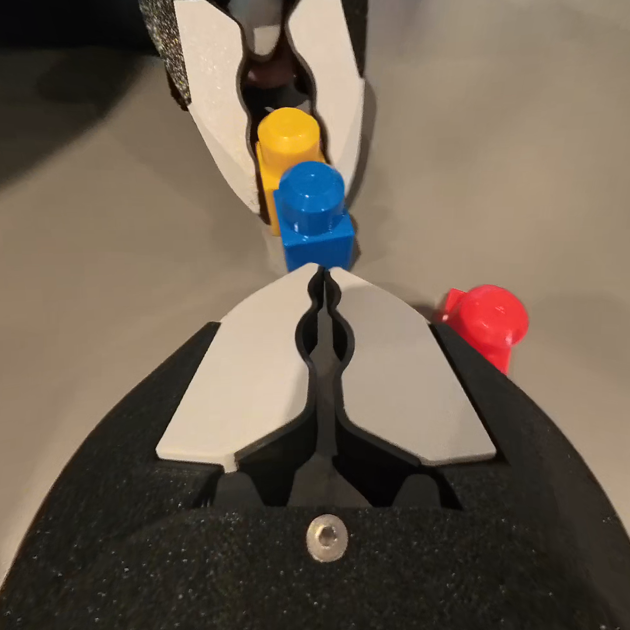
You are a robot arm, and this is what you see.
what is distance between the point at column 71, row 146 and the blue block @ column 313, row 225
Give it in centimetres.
It comes to 18.5 centimetres.

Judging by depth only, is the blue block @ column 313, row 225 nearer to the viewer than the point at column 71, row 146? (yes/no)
Yes.

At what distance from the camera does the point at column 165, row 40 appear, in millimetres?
149 millimetres or so.

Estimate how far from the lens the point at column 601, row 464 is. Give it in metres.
About 0.150 metres.

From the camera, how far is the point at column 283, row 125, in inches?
5.8 inches from the camera.

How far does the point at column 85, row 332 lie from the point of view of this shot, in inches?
Depth: 7.0 inches.

